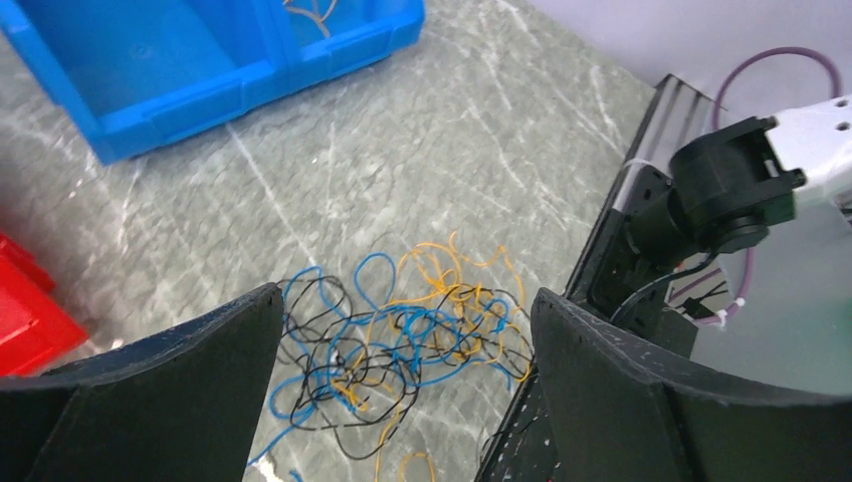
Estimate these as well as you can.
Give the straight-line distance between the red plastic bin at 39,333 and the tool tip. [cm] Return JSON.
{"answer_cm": 23.2}
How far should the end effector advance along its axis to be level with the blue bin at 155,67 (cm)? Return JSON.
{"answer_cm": 27.4}
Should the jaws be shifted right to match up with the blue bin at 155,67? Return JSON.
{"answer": false}
